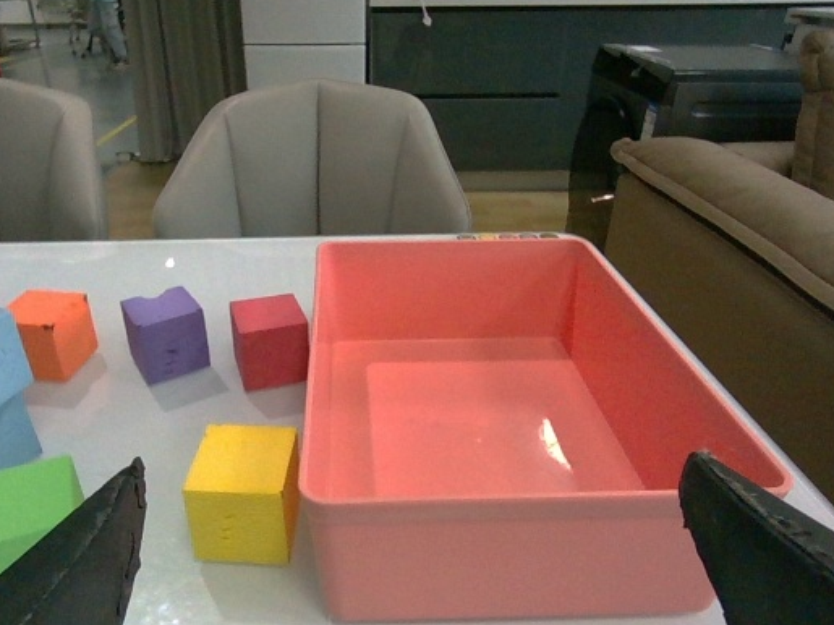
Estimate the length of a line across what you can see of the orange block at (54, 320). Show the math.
Real span ~ 8.4 cm
Edges: (43, 290), (74, 373)
Span in the image = sqrt((74 - 43)**2 + (373 - 290)**2) = 89 px
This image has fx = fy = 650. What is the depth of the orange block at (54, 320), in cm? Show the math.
Distance from the camera = focal length * real span / span in the image = 650 * 8.4 / 89 = 61.3 cm
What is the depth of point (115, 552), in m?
0.087
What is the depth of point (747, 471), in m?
0.347
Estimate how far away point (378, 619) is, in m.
0.366
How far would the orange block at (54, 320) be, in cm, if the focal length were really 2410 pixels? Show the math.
Distance from the camera = focal length * real span / span in the image = 2410 * 8.4 / 89 = 227.5 cm
